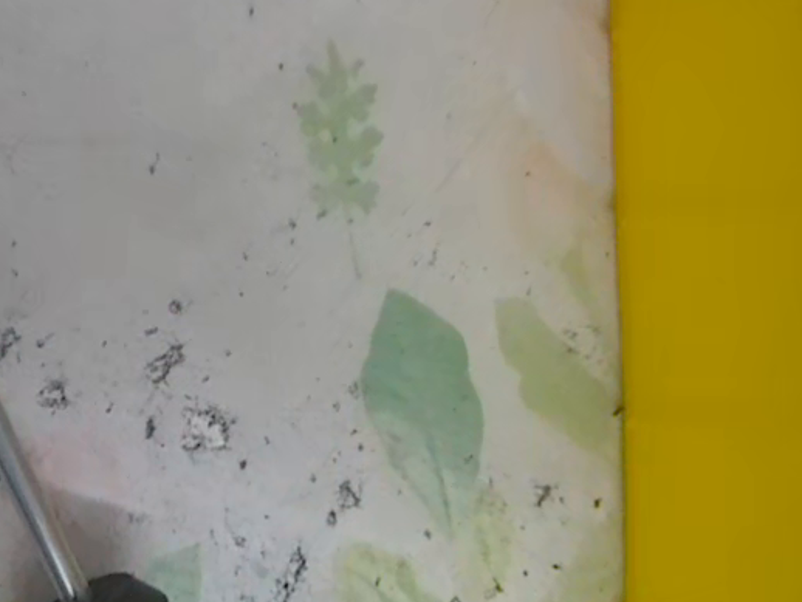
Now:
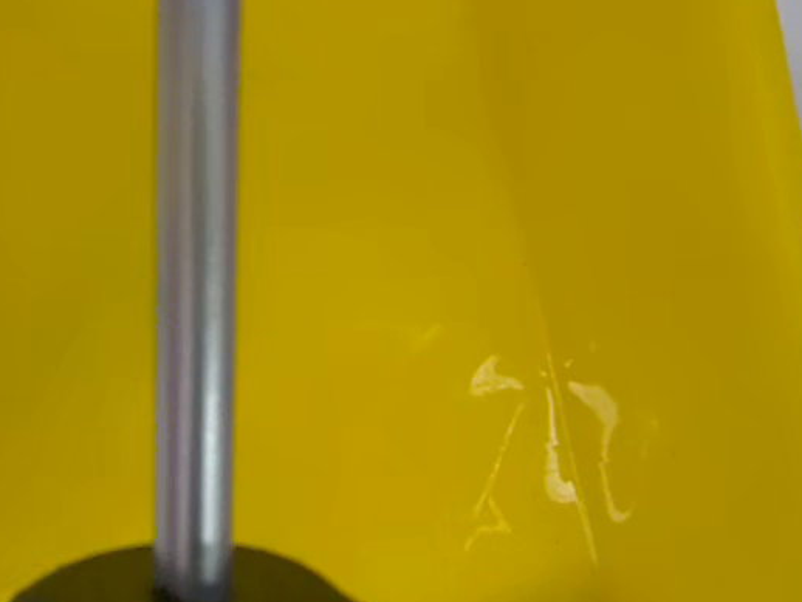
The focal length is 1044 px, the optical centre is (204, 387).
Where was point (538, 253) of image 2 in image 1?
out of view
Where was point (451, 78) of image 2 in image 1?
out of view
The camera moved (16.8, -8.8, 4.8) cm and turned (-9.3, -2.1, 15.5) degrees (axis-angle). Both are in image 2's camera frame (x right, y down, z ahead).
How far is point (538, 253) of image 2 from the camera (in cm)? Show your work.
In image 1: out of view, so can't triangulate
Depth ≈ 25.3 cm
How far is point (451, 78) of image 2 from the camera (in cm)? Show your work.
In image 1: out of view, so can't triangulate
Depth ≈ 24.3 cm
